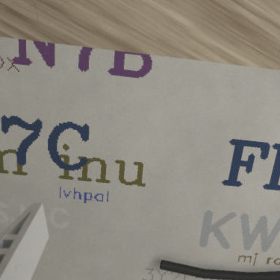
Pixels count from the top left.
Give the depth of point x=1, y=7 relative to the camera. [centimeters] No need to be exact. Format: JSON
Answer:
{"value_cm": 18}
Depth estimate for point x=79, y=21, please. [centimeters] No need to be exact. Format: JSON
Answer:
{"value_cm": 18}
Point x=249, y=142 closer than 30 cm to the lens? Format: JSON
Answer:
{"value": true}
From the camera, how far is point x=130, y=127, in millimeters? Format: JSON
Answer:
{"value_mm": 199}
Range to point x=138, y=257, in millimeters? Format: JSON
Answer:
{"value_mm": 232}
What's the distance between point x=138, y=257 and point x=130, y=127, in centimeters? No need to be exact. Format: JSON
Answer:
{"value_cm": 9}
